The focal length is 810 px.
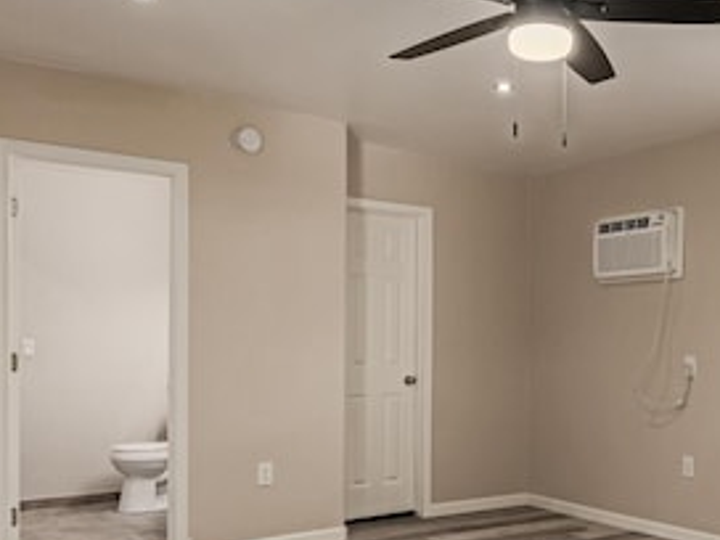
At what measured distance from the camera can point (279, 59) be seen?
4.03m

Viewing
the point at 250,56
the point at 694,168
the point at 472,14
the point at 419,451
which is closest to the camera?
the point at 472,14

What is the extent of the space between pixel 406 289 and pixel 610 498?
2.03 m

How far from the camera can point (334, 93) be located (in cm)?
451

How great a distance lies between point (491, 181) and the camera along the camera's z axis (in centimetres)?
604

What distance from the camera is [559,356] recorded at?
5.79 m

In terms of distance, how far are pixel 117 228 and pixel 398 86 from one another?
3.21 meters

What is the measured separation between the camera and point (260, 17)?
3.52 m

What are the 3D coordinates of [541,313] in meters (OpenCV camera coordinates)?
(1.39, 0.33, 6.02)

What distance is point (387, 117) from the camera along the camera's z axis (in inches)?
193

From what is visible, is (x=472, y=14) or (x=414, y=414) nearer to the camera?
(x=472, y=14)

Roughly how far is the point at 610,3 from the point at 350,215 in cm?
332

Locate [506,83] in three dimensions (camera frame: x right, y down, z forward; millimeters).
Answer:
(745, -920, 4059)

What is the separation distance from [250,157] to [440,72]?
1305 millimetres

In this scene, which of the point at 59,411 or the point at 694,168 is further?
the point at 59,411

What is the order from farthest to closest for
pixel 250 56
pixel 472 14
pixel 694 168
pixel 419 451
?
pixel 419 451 → pixel 694 168 → pixel 250 56 → pixel 472 14

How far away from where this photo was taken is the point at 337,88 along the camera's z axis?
4409 mm

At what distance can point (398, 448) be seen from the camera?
5667 millimetres

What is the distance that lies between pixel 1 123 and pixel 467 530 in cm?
340

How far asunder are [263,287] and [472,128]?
1565mm

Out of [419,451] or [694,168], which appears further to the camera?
[419,451]

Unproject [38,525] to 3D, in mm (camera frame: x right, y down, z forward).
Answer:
(-2076, 1708, 5700)

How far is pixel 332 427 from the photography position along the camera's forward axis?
492 cm
